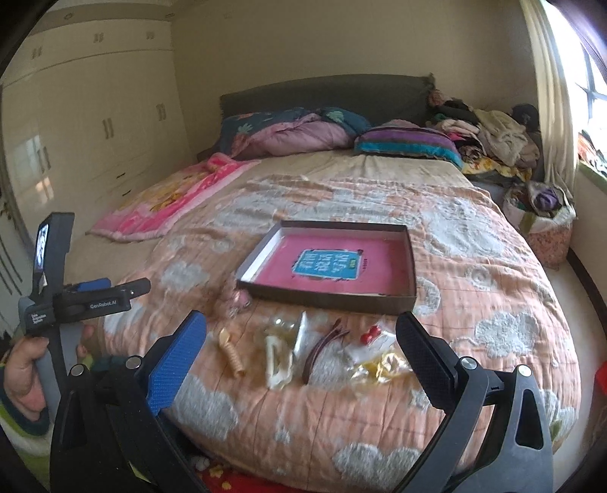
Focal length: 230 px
**Range to the cream clip located at (277, 360)? Give it in inches.**
approx. 10.9in

**Range to the dark red clip located at (310, 360)? Give it in inches.**
approx. 11.3in

**Range to the tray located at (330, 296)? Give it in inches.**
approx. 13.3in

